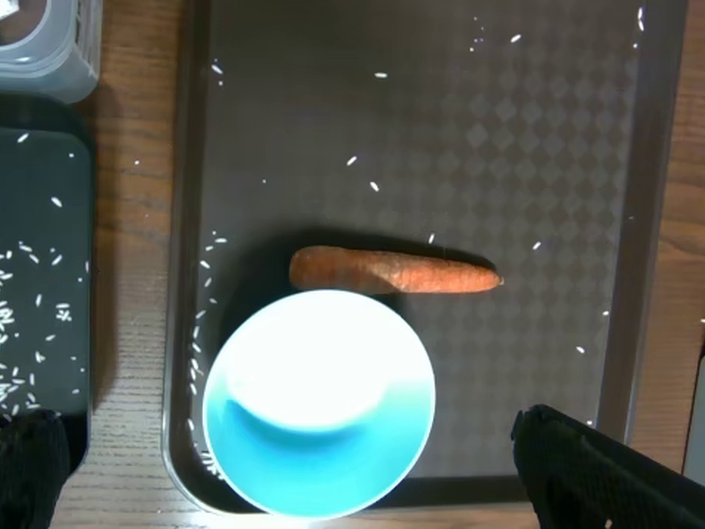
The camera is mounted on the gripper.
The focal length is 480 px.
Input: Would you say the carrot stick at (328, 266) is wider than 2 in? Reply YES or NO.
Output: NO
